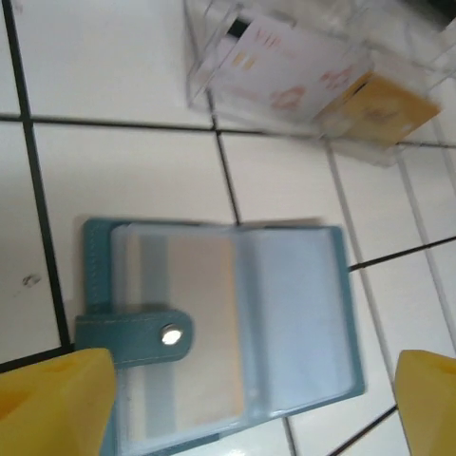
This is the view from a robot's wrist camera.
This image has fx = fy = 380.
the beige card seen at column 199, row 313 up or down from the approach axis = down
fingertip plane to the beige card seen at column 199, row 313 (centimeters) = 7
